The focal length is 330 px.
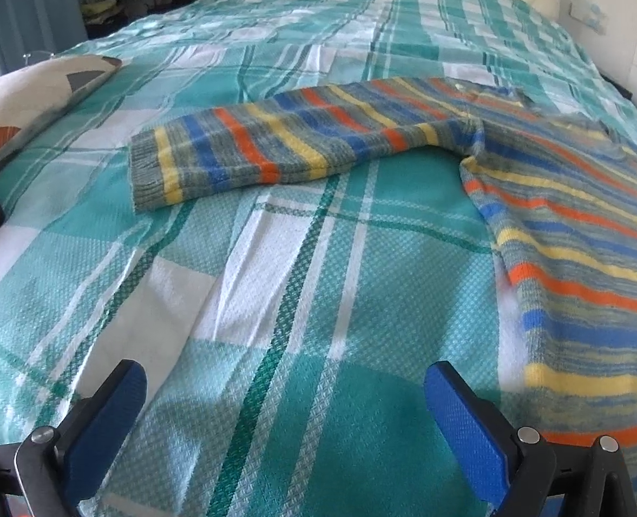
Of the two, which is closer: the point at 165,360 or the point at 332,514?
the point at 332,514

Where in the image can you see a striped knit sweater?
(602, 245)

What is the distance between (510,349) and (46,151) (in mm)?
386

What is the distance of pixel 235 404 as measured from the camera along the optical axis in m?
0.106

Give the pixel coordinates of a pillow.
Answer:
[17,99]

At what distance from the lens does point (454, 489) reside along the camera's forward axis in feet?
0.295

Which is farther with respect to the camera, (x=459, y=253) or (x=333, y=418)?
(x=459, y=253)

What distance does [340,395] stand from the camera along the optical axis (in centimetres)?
11.2

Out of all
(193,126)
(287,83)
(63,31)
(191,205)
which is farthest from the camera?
(63,31)

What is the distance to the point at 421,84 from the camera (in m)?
0.304

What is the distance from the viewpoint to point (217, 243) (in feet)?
0.520

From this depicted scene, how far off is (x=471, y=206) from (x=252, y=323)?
14.8cm

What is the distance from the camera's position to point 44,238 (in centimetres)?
15.5

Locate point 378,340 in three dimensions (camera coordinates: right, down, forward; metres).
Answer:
(0.024, 0.032, 0.127)

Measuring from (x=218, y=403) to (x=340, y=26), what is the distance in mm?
643

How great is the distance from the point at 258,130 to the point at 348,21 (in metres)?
0.550

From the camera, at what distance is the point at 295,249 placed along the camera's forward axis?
0.157 metres

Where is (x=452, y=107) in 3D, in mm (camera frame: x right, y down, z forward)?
(125, -136, 266)

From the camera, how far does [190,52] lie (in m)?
0.354
